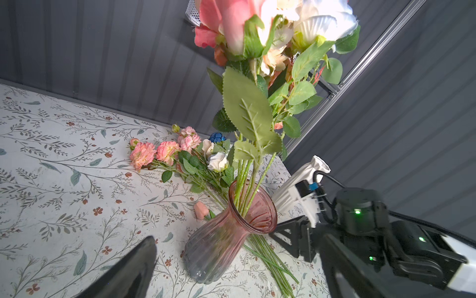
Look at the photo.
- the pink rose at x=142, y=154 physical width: 0.05 metres
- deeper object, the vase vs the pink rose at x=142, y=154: The pink rose
